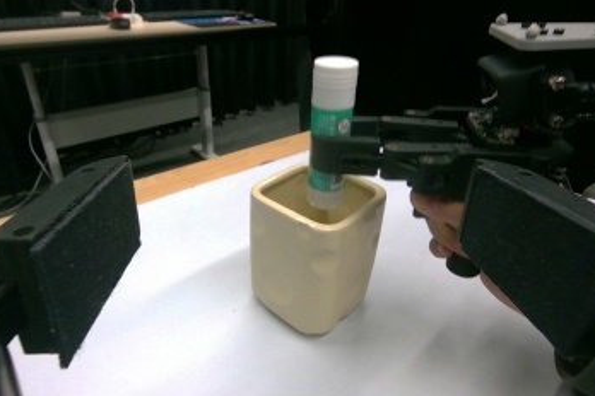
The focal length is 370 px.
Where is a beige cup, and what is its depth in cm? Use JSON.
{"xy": [313, 244], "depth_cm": 24.1}
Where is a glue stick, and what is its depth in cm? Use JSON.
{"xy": [335, 67], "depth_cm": 21.4}
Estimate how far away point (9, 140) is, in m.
1.537
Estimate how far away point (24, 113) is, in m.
1.748
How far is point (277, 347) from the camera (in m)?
0.282
